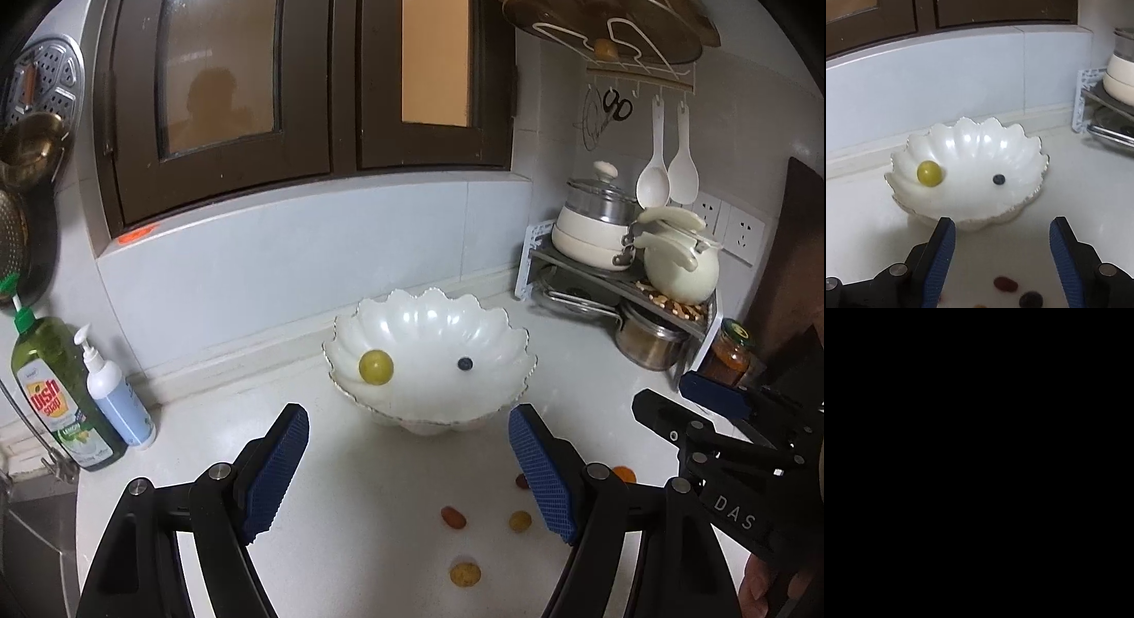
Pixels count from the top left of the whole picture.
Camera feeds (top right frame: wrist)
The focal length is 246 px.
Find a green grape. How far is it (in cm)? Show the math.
Position in the image: (928, 174)
Edges: (919, 164), (939, 184)
Size in pixels = sqrt((939 - 919)**2 + (184 - 164)**2) = 28 px
Physical size ~ 5.1 cm
Distance = focal length * physical size / size in pixels = 246 * 5.1 / 28 = 44.8 cm
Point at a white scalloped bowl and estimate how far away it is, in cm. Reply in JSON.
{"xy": [1022, 142], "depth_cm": 47.6}
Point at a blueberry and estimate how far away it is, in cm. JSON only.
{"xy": [997, 179], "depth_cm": 43.7}
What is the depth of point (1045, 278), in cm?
30.1
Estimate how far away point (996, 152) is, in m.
0.50
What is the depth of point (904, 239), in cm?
35.6
